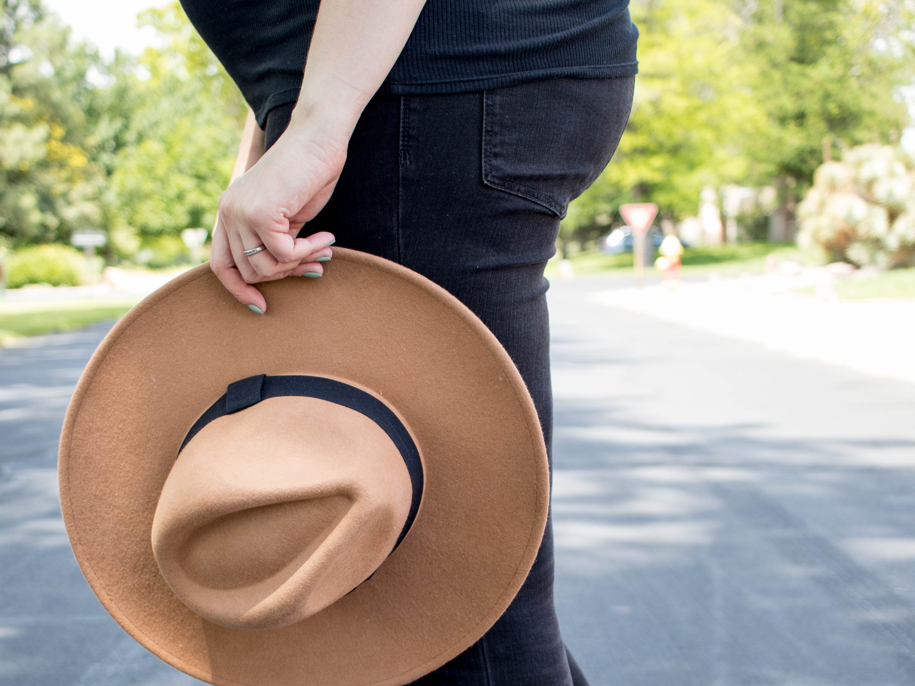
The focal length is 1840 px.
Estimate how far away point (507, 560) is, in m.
1.44
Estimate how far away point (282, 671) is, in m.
1.50
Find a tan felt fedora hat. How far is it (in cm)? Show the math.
Location: (303, 480)
Edge pixels: (59, 471), (547, 485)
Span in the image = √((547 - 59)² + (485 - 471)²) = 488 px
True span ≈ 38.1 cm
Depth = focal length × true span / span in the image = 1840 × 38.1 / 488 = 143.7 cm
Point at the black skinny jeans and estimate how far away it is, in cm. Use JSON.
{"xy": [517, 680], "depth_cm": 148.7}
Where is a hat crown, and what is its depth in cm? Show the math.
Location: (278, 510)
Edge pixels: (165, 575), (394, 447)
Span in the image = √((394 - 165)² + (575 - 447)²) = 262 px
True span ≈ 19.5 cm
Depth = focal length × true span / span in the image = 1840 × 19.5 / 262 = 136.9 cm
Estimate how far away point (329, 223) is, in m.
1.46
